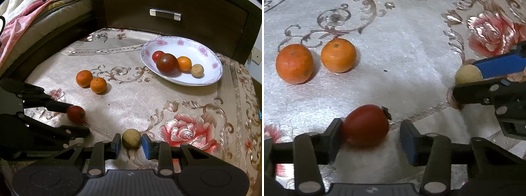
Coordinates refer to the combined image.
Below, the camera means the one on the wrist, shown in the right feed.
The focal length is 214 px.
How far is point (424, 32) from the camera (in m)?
0.217
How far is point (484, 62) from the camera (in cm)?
16.8
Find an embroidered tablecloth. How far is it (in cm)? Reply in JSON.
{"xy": [399, 53], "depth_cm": 20.3}
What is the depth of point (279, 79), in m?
0.187
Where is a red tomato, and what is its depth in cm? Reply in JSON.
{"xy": [366, 125], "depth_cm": 14.1}
